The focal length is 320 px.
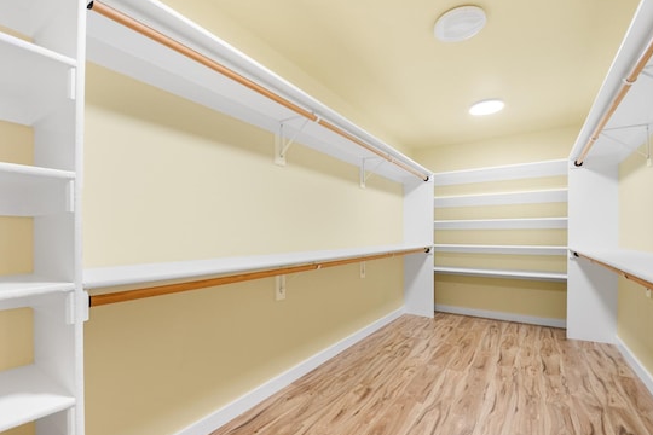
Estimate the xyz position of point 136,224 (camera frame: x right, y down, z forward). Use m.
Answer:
(-0.72, 0.03, 1.23)

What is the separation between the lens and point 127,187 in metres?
1.21

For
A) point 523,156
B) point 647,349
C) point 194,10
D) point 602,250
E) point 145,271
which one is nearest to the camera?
point 145,271

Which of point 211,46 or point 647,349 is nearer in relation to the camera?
point 211,46

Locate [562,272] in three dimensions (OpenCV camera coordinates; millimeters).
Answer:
(2291, 537, 3117)

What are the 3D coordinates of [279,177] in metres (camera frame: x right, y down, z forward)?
(-0.27, -0.23, 1.91)

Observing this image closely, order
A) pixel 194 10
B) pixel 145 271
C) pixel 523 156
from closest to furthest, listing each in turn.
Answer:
pixel 145 271 < pixel 194 10 < pixel 523 156

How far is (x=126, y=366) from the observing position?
3.85 ft

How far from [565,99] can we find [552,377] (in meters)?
2.10

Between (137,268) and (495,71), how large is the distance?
2.36 meters

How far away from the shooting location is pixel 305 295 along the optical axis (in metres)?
2.10

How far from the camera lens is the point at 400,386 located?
1909 millimetres

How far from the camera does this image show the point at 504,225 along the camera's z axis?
3345 millimetres

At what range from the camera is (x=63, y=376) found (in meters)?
0.82

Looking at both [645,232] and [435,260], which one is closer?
[645,232]

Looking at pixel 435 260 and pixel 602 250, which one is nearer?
pixel 602 250

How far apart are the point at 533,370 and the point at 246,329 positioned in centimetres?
191

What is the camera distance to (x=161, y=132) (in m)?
1.33

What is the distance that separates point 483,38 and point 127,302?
2.15 meters

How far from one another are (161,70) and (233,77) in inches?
12.1

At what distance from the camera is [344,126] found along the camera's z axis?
196 centimetres

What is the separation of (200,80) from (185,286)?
0.86 m

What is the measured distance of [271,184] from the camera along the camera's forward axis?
1846 mm
